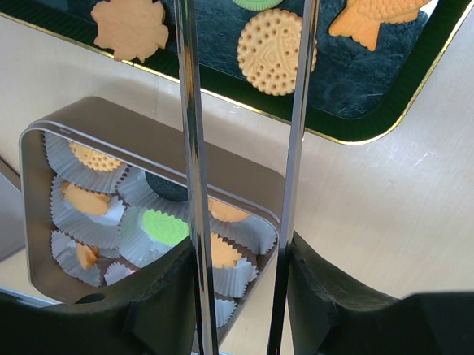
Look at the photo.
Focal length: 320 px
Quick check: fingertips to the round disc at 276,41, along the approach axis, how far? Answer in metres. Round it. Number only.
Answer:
0.11
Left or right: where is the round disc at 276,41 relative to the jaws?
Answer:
right
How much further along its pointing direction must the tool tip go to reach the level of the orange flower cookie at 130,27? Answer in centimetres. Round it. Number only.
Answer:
12
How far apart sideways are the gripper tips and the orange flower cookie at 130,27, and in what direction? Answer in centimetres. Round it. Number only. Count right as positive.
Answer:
-7
